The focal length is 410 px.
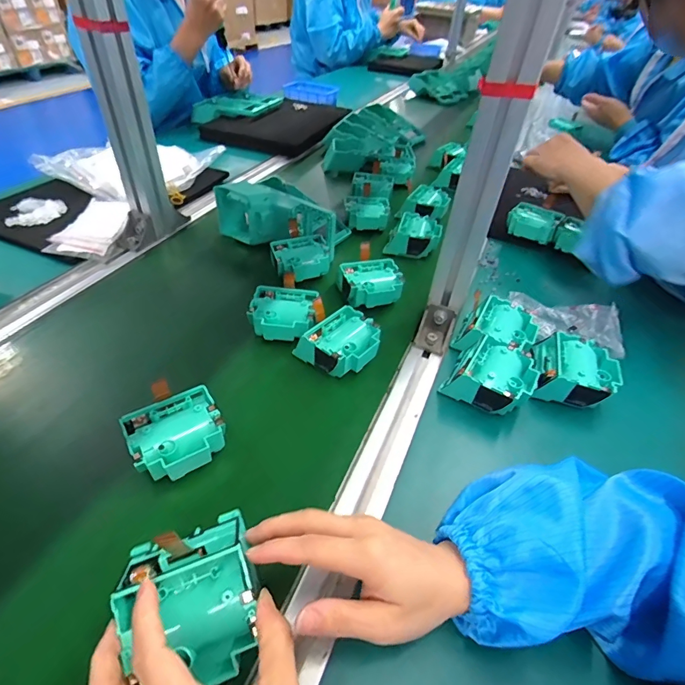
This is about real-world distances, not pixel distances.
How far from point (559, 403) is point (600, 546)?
0.181 m

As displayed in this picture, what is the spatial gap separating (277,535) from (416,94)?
1589 mm

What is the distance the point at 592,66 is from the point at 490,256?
3.949 ft

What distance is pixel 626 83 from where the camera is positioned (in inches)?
50.84

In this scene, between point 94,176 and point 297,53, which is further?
point 297,53

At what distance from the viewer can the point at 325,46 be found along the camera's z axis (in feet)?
5.852

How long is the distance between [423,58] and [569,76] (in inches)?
32.35

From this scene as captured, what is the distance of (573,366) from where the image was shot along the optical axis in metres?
0.420

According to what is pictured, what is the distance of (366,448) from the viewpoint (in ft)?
1.251

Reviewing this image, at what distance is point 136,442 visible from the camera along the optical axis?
332mm

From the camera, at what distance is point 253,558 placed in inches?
9.58

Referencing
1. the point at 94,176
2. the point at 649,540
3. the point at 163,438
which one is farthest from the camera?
the point at 94,176

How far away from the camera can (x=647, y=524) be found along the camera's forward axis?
27.2cm

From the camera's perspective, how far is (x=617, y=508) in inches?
11.38

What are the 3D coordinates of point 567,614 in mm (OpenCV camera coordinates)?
(130, 157, 239)

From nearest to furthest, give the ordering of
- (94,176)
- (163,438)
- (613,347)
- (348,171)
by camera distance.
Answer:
(163,438) → (613,347) → (94,176) → (348,171)

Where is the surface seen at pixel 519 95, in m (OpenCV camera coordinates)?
(0.142, -0.198, 0.332)

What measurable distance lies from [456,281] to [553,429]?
7.24 inches

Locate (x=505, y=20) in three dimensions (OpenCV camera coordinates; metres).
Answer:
(0.124, -0.245, 0.314)

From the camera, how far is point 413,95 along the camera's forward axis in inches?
58.32

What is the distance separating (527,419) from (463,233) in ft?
0.649

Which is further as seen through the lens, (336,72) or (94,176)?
(336,72)

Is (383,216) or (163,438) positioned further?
(383,216)
